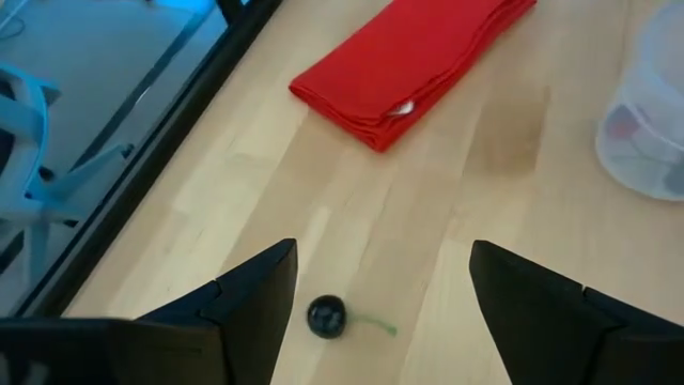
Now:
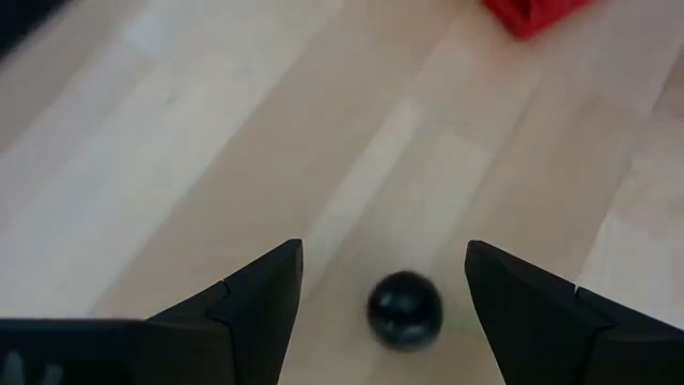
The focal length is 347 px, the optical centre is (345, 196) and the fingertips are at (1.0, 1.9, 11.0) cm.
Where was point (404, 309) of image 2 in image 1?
[324, 313]
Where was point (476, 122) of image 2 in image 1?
[361, 207]
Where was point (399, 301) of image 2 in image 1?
[322, 309]
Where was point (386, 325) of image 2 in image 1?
[317, 324]
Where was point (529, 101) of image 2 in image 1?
[390, 186]
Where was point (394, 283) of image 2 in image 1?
[319, 301]
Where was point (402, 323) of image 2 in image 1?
[326, 321]
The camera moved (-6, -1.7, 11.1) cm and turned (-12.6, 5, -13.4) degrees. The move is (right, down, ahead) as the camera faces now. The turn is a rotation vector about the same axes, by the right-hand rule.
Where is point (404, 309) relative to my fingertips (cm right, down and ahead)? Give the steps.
Same point in image 1: (324, 313)
Lens distortion: small
Without the rotation = (324, 313) rotated by (12.6, -5, 13.4) degrees = (278, 223)
Shift in x = 278 - 404 = -126 px
Pixels from centre = 278 - 345 = -67 px
Depth = (focal length × move right - pixels from centre × move ahead) / shift = (347 × (-6) - (-67) × 11.1) / (-126) = (-2082 - (-743.7)) / (-126) = -1338.3 / (-126) = 10.6 cm
Right of the camera = (x - centre x) × depth / focal length = (404 - 345) × 10.6 / 347 = 1.8 cm
Down from the camera = (y - centre y) × depth / focal length = (309 - 196) × 10.6 / 347 = 3.5 cm
Offset = (right, down, depth) - fingertips = (1.8, 3.5, 10.6) - (1.0, 1.9, 11.0) = (0.8, 1.6, -0.4) cm
Would closing now pinch that exact spot? maybe
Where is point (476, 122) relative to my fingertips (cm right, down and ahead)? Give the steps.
Same point in image 1: (361, 207)
Lens distortion: small
Without the rotation = (361, 207) rotated by (12.6, -5, 13.4) degrees = (337, 130)
Shift in x = 337 - 476 = -139 px
Pixels from centre = 337 - 345 = -8 px
Depth = (focal length × move right - pixels from centre × move ahead) / shift = (347 × (-6) - (-8) × 11.1) / (-139) = (-2082 - (-88.8)) / (-139) = -1993.2 / (-139) = 14.3 cm
Right of the camera = (x - centre x) × depth / focal length = (476 - 345) × 14.3 / 347 = 5.4 cm
Down from the camera = (y - centre y) × depth / focal length = (122 - 196) × 14.3 / 347 = -3.0 cm
Offset = (right, down, depth) - fingertips = (5.4, -3.0, 14.3) - (1.0, 1.9, 11.0) = (4.4, -4.9, 3.3) cm
Would closing now pinch that exact spot? no
